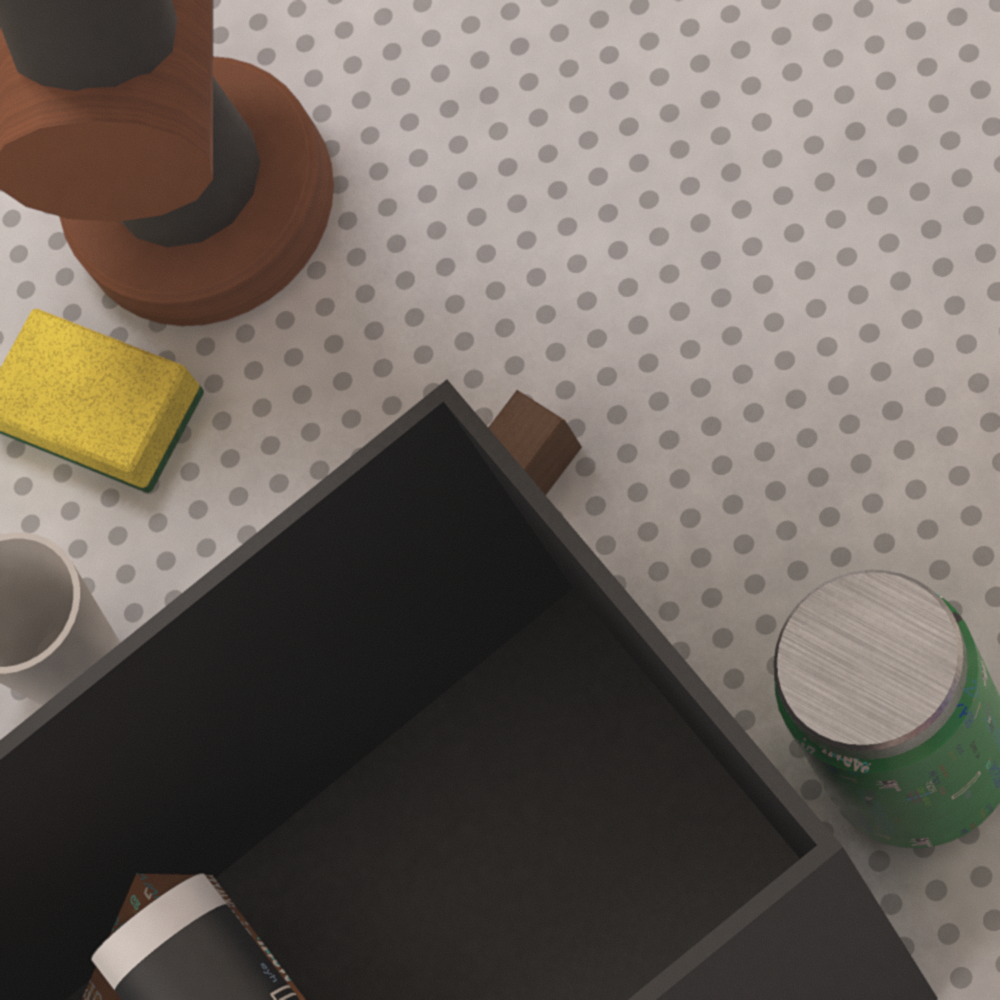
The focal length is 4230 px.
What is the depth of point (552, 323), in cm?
194.6
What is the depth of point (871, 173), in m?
1.932
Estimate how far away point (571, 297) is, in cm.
194.8
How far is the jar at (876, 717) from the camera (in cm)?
170.5
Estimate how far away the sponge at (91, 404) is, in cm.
197.0
